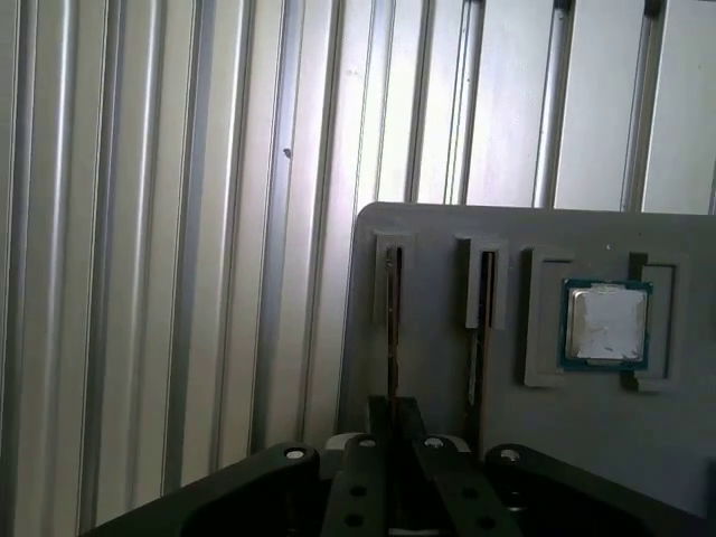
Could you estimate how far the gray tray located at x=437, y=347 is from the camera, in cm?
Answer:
19.2 cm
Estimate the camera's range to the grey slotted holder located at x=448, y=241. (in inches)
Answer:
7.4 in
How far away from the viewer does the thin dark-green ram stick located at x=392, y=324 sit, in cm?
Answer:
18.8 cm
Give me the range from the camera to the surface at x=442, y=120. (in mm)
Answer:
195 mm
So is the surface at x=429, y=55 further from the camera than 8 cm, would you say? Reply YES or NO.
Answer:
YES
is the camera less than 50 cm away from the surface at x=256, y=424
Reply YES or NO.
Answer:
YES
